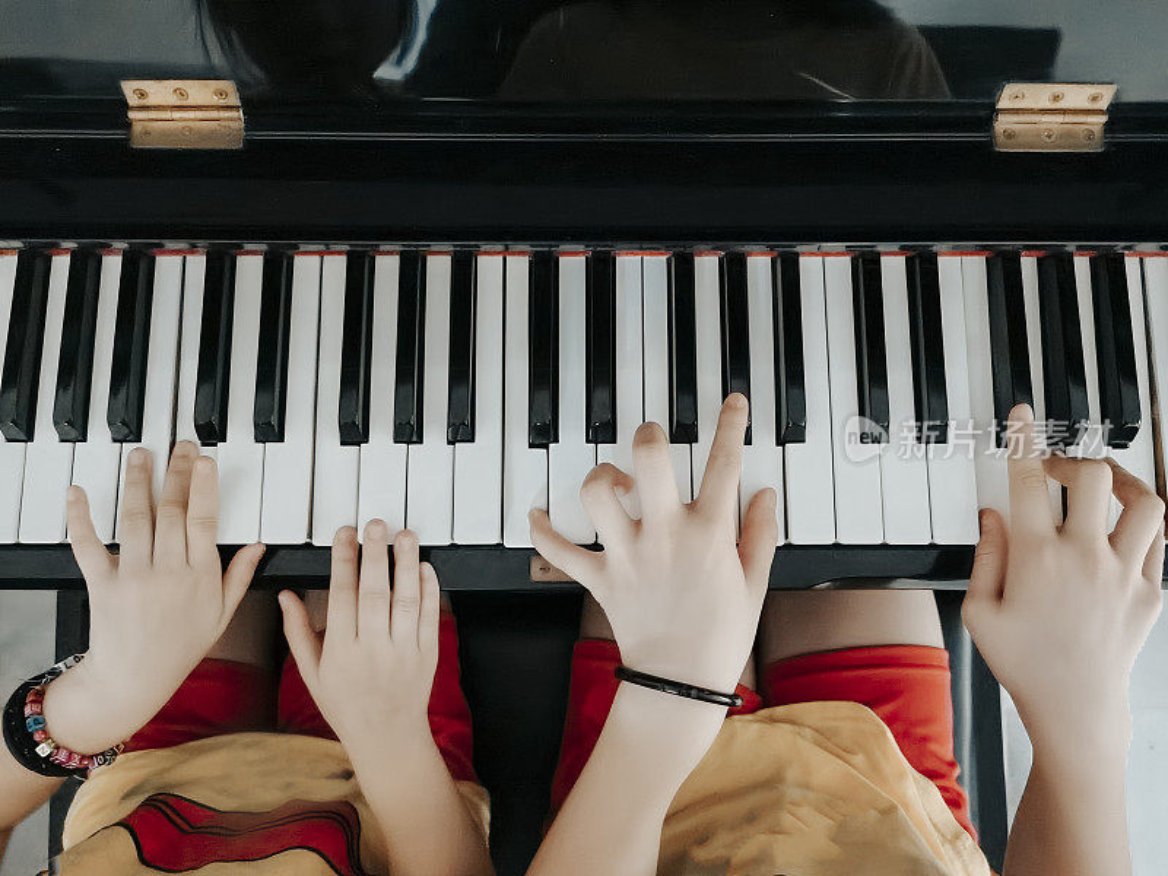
- Now find how far the red shorts located at (x=800, y=681) is from the black bracelet located at (x=678, y=688). I need it in m. Format: JSON
- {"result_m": 0.198}
- Is the white piano key located at (x=514, y=418) in front of the red shorts located at (x=800, y=681), as seen from the camera? Format: JSON
- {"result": true}
- depth from camera for the spot at (x=1031, y=495)
I need it in m. Format: JSON
- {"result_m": 0.613}
- So how far away from us is the black bracelet located at (x=678, y=688) in this picture in m? Format: JSON
- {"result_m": 0.576}
- Quick one: depth of the black piano key located at (x=409, y=348) in m? Format: JSON
- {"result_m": 0.625}
